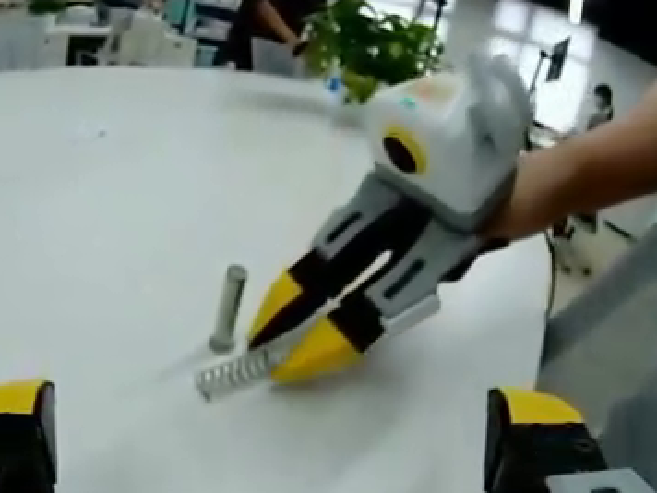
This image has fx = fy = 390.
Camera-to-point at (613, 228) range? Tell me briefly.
I'd say 3.867m.

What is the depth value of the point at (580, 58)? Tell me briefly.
It's roughly 3.406m from the lens.

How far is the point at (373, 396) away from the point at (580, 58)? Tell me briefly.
approx 4.809m

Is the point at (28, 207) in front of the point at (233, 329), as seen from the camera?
No.

